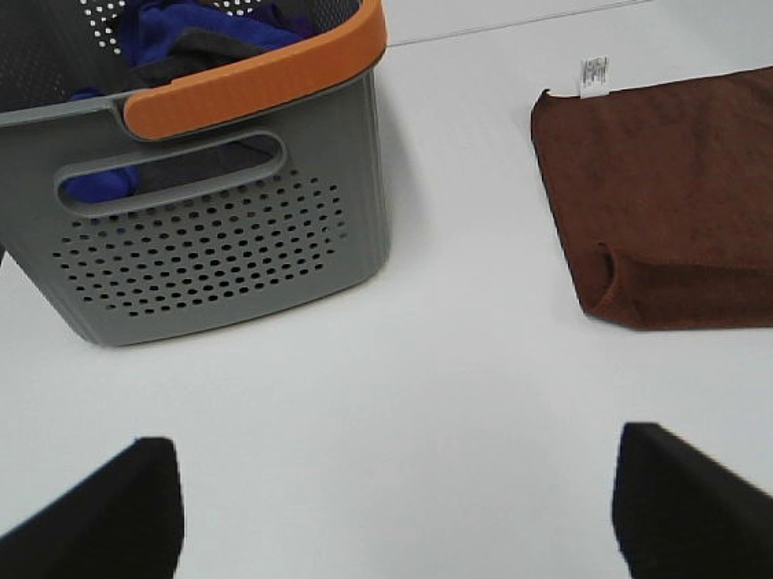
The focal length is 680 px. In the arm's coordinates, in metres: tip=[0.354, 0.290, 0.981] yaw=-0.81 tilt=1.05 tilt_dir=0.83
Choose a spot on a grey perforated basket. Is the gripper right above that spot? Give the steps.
Grey perforated basket: at (270, 237)
Where the gripper would land: below the image
Offset right in the image ≈ -0.092 m
Offset up in the image ≈ 0.240 m
Image right, in the arm's axes = (cos(yaw), sin(yaw)) = (cos(-0.81), sin(-0.81)) = (0.689, -0.724)
Image up, in the arm's axes = (-sin(yaw), cos(yaw)) = (0.724, 0.689)
Move = offset right * image right + offset up * image up = -0.092 * (0.689, -0.724) + 0.240 * (0.724, 0.689) = (0.110, 0.232) m
Goal = tip + move = (0.354, 0.290) + (0.110, 0.232) = (0.464, 0.522) m
Distance to move = sqrt(0.110^2 + 0.232^2) = 0.257 m
Lined up (within 0.02 m)? 0.257 >= 0.02, so no
